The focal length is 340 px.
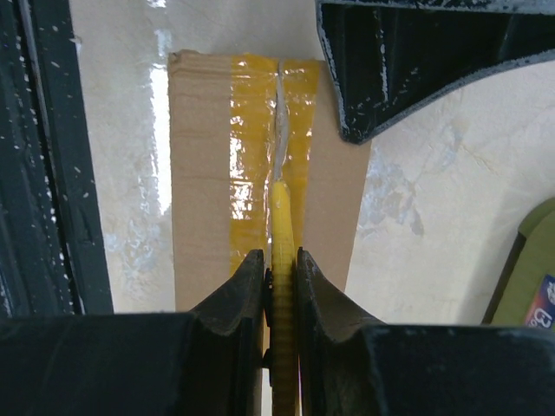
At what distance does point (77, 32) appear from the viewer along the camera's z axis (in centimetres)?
27.5

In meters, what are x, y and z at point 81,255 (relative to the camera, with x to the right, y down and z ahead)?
(-0.212, 0.044, 0.352)

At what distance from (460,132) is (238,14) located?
0.775 ft

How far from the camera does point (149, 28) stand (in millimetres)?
278

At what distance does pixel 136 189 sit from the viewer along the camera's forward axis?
32.8 centimetres

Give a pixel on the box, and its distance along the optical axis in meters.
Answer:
(200, 173), 0.186 meters

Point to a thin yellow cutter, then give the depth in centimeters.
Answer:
(279, 217), 13.2 centimeters

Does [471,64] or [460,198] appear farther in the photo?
[460,198]

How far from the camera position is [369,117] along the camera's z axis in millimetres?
163

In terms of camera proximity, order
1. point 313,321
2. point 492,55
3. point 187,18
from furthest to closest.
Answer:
1. point 187,18
2. point 492,55
3. point 313,321

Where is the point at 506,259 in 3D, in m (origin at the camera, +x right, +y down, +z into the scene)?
(0.263, 0.055, 0.400)

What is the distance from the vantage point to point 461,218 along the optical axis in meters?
0.37

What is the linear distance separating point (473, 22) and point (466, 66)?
0.047 ft

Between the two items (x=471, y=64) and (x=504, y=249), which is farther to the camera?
(x=504, y=249)

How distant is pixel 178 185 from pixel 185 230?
0.03m

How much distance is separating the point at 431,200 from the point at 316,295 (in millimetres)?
311

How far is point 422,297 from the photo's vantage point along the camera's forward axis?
41.0cm

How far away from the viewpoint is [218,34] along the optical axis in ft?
0.93

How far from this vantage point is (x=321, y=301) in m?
0.09
